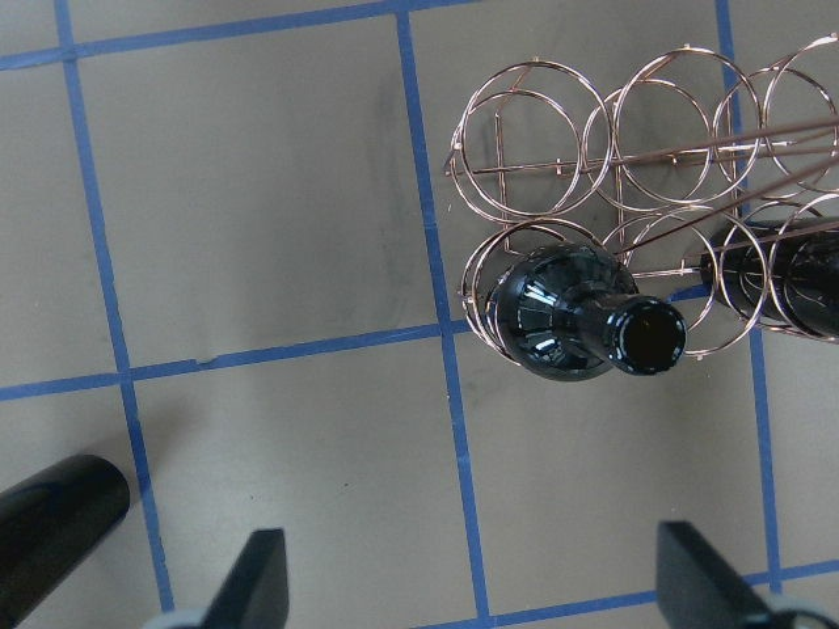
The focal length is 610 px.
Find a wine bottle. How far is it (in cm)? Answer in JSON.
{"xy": [569, 315], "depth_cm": 27.0}
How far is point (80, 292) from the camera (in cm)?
44.9
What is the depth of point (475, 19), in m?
0.440
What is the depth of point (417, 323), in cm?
45.9
